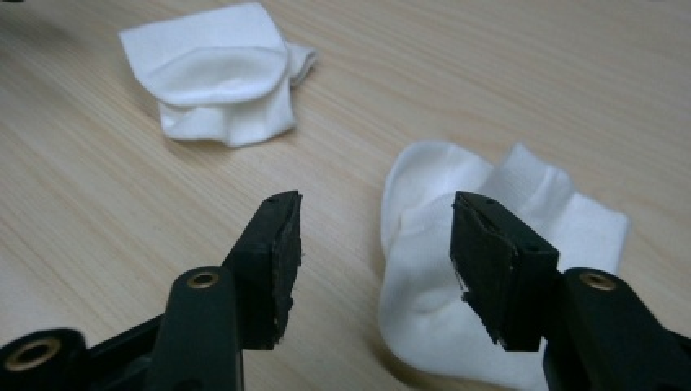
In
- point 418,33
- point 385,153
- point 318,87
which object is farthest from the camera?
point 418,33

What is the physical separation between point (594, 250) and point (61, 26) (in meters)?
0.303

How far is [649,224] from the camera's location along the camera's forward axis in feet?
0.549

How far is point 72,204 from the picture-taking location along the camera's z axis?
0.151 metres

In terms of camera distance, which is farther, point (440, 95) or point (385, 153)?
point (440, 95)

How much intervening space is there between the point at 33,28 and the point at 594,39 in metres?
0.366

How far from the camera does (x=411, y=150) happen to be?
15.1 centimetres

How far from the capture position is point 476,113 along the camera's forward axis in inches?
7.87

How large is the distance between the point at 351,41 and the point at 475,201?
0.171 m

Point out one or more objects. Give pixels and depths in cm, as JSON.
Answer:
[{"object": "crumpled sock", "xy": [421, 272], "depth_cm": 12.2}]

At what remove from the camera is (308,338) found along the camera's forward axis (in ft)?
0.423

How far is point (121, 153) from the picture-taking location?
16.7 cm

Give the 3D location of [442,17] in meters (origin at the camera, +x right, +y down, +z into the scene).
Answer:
(0.069, -0.127, 0.251)

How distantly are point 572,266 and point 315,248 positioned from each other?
0.321ft

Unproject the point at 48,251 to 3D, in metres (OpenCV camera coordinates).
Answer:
(-0.117, 0.022, 0.139)

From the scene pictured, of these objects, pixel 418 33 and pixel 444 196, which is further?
pixel 418 33

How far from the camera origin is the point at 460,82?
8.40 inches

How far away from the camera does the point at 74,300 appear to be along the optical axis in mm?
130
